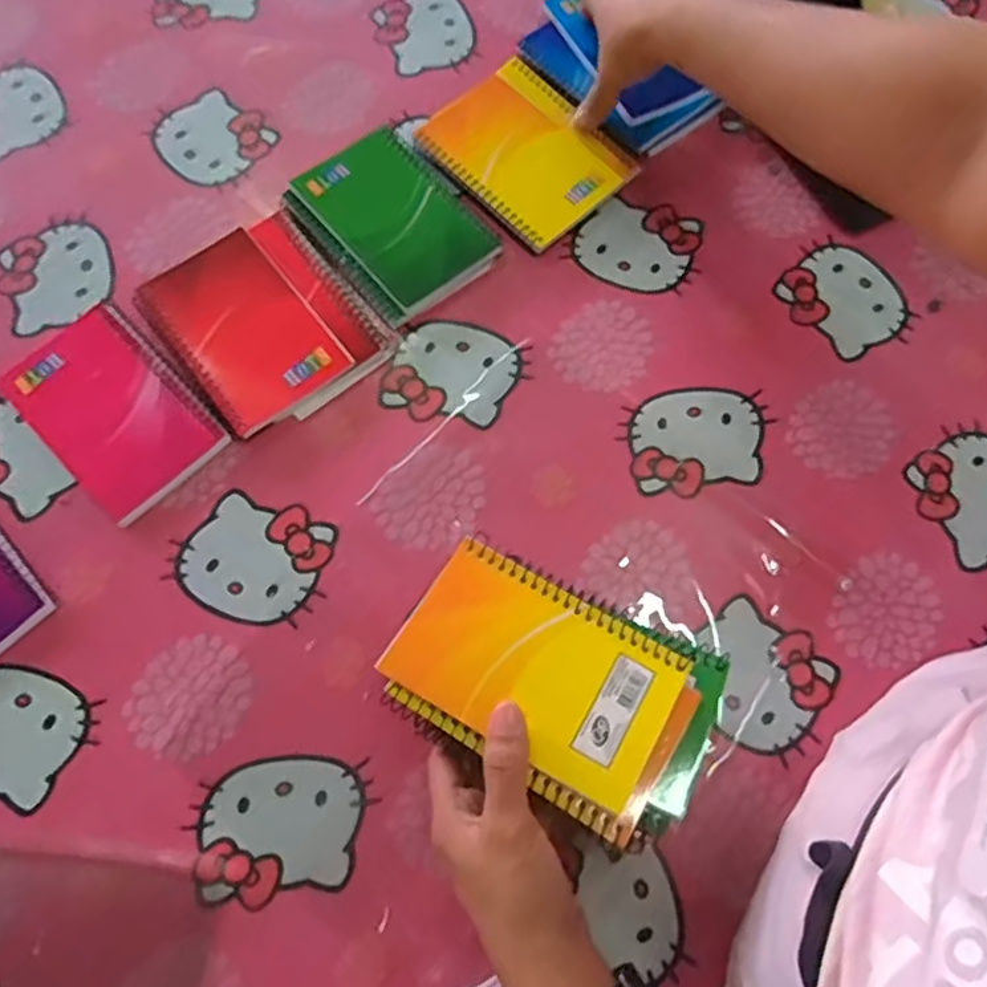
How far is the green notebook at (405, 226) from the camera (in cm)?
51.2
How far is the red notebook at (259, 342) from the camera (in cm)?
48.6
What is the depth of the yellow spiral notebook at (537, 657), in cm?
36.8
